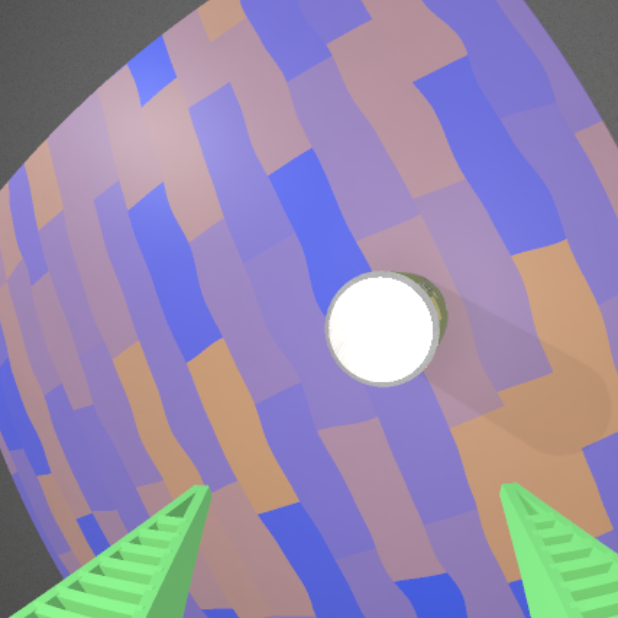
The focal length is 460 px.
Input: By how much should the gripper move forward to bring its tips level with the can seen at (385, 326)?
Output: 16.5 centimeters
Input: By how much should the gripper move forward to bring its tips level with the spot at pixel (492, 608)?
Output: 15.3 centimeters
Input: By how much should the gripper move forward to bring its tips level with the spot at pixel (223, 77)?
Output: 38.4 centimeters
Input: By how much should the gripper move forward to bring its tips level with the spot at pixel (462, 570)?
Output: 17.7 centimeters
